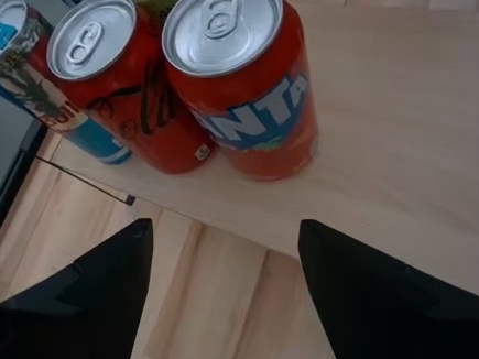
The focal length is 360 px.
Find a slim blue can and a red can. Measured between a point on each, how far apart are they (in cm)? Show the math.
Slim blue can: pixel (1, 44), depth ≈ 18.8 cm
Red can: pixel (104, 52), depth ≈ 17.2 cm
Difference in the image plane ≈ 6.0 cm
Depth difference = 18.8 - 17.2 = 1.6 cm
Distance = √(difference in the image plane² + depth difference²) = √(6.0² + 1.6²) = 6.2 cm
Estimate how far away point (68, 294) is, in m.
0.06
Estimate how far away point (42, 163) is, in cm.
53.1
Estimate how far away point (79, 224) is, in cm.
46.7
